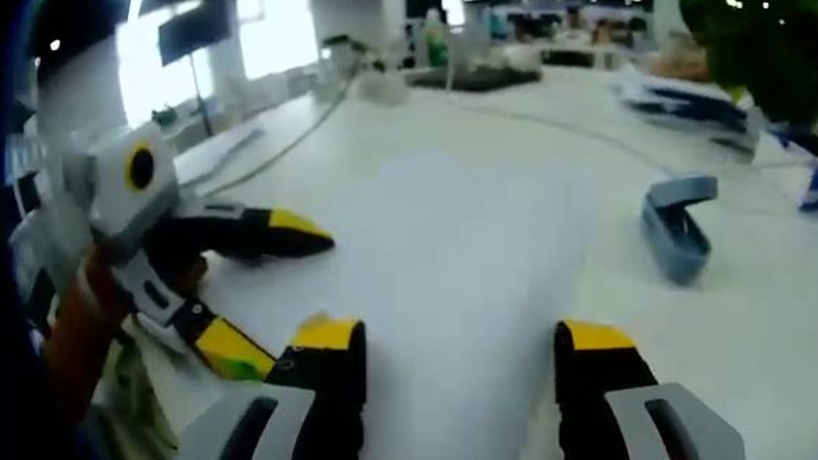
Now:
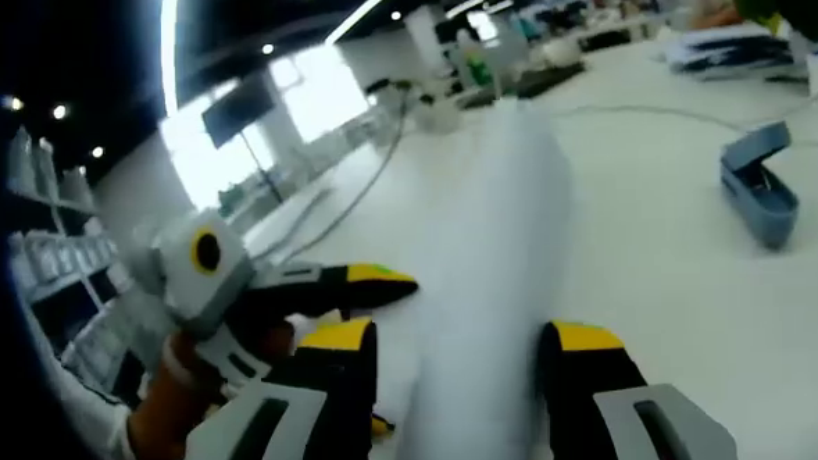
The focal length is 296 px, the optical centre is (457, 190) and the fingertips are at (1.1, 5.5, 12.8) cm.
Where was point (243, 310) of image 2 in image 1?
[161, 237]
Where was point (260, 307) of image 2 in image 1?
[179, 237]
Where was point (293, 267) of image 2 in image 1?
[216, 202]
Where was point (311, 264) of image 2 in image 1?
[234, 202]
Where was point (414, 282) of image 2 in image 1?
[331, 240]
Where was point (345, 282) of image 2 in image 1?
[265, 227]
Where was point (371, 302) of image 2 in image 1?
[288, 251]
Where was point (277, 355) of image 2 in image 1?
[191, 291]
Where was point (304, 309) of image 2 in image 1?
[220, 247]
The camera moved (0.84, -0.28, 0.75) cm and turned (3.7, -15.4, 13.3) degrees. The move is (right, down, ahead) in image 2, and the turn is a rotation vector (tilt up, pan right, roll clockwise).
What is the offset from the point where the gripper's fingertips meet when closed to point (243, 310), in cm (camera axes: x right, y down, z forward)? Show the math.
Match in image 1: (161, 237)
Lens distortion: too large to triangulate
Estimated depth ≈ 15.9 cm
Right of the camera ≈ -15.5 cm
Down from the camera ≈ 8.7 cm
Offset = (right, down, depth) - fingertips = (-15.5, 8.7, 15.9) - (1.1, 5.5, 12.8) = (-16.6, 3.2, 3.1) cm
Between the fingers? no
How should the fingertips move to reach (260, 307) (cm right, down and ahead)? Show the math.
Match in image 1: (179, 237)
Lens distortion: too large to triangulate
Estimated depth ≈ 17.3 cm
Right of the camera ≈ -14.8 cm
Down from the camera ≈ 8.9 cm
Offset = (right, down, depth) - fingertips = (-14.8, 8.9, 17.3) - (1.1, 5.5, 12.8) = (-15.9, 3.4, 4.5) cm
Between the fingers? no
